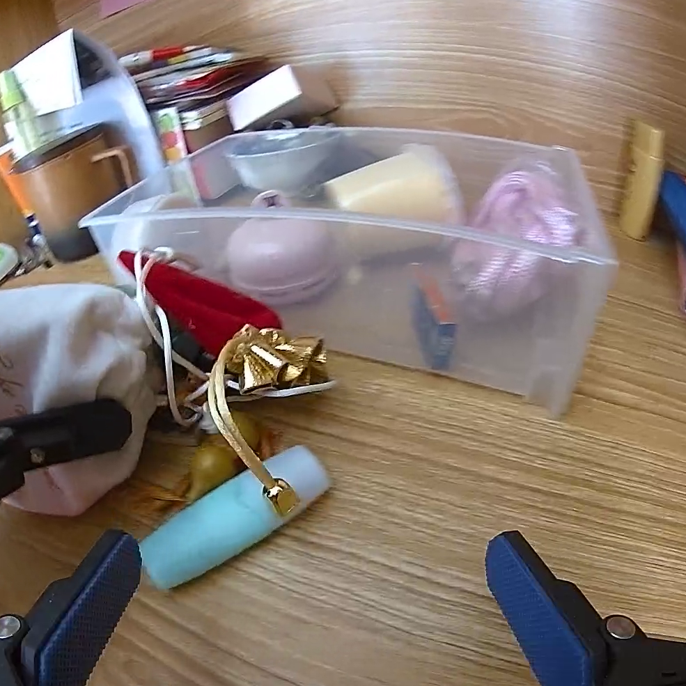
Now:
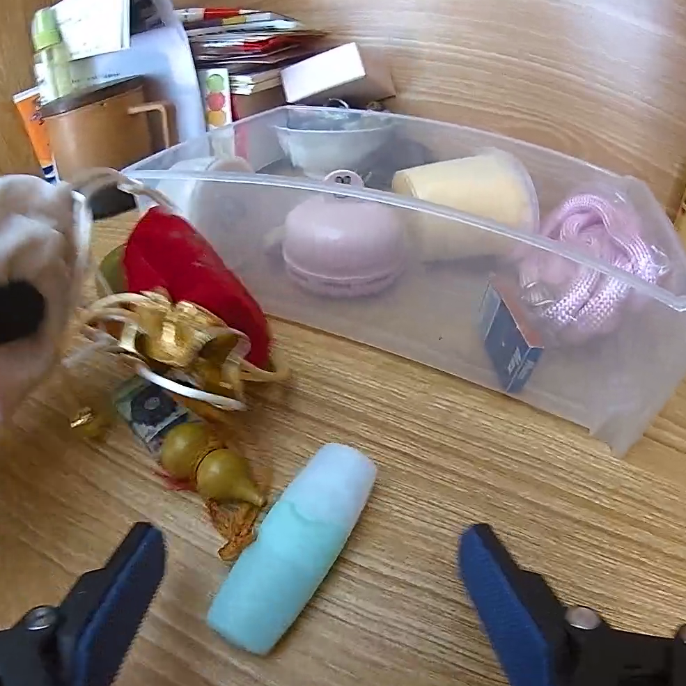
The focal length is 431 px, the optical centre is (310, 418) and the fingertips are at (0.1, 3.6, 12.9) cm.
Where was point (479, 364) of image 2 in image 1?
[407, 347]
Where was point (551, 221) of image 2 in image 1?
[484, 204]
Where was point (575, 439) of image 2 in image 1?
[508, 406]
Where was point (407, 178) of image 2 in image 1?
[332, 188]
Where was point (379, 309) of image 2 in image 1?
[317, 311]
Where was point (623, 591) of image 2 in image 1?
[560, 548]
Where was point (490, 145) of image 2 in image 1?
[418, 141]
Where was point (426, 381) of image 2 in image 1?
[358, 370]
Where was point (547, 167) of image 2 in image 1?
[474, 153]
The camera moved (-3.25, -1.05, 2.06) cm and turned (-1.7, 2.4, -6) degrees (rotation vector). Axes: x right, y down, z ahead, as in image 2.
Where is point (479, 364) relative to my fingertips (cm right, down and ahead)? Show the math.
In image 1: (407, 347)
Lens distortion: too large to triangulate
Estimated depth ~ 16.3 cm
Right of the camera ~ 6.8 cm
Down from the camera ~ -2.2 cm
From the fingertips = (right, down, depth) - fingertips = (6.8, -2.2, 16.3) - (0.1, 3.6, 12.9) = (6.7, -5.8, 3.4) cm
Would closing now pinch that exact spot? no
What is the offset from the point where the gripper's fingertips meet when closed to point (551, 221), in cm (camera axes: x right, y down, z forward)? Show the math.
In image 1: (484, 204)
Lens distortion: too large to triangulate
Estimated depth ~ 21.1 cm
Right of the camera ~ 14.6 cm
Down from the camera ~ -11.9 cm
From the fingertips = (right, down, depth) - fingertips = (14.6, -11.9, 21.1) - (0.1, 3.6, 12.9) = (14.5, -15.5, 8.2) cm
Would closing now pinch that exact spot? no
